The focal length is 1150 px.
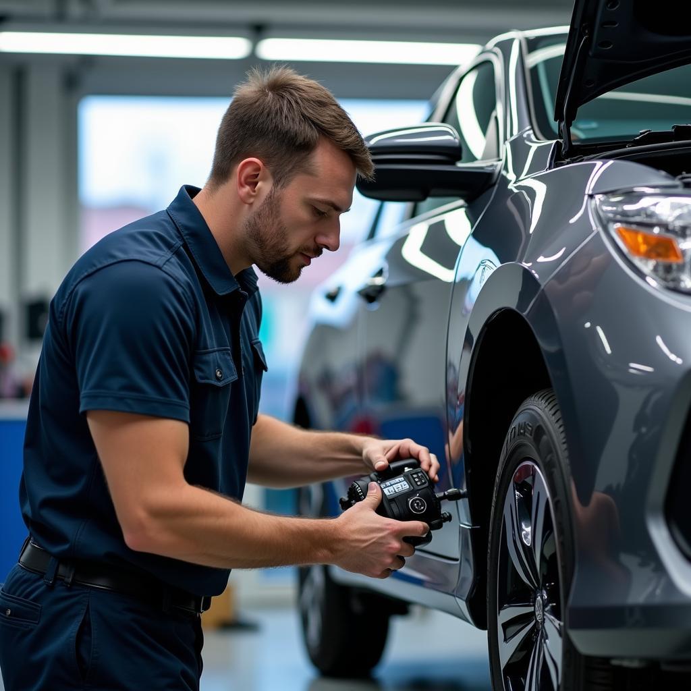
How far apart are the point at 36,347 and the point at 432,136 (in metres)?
6.11

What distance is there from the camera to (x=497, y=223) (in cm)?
206

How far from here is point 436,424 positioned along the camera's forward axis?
2.36 metres

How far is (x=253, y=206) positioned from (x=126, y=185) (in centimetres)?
642

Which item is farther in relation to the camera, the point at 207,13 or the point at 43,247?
the point at 43,247

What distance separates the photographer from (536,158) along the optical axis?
6.91 ft

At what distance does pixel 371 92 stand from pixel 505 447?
6871 millimetres

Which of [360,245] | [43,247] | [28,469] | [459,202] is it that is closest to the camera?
[28,469]

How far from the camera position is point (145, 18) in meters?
6.74

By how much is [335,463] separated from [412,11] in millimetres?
5108

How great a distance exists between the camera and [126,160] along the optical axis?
8.13m

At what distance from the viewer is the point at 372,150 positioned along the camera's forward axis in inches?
89.7

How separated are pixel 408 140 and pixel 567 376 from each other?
0.88 metres

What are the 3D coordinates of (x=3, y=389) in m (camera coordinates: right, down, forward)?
(-2.00, 0.26, 6.72)

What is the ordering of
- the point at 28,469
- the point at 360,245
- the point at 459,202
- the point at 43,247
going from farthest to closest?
1. the point at 43,247
2. the point at 360,245
3. the point at 459,202
4. the point at 28,469

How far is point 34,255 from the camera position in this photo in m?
8.03

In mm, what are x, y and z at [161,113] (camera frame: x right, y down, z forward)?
(-1325, -1675, 8258)

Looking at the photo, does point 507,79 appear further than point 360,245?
No

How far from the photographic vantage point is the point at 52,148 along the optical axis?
811 centimetres

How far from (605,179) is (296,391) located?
2.36m

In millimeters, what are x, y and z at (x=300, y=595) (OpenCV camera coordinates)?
(-155, 861, 3945)

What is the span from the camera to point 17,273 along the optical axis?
319 inches

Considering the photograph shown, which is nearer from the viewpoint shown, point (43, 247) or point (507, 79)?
point (507, 79)
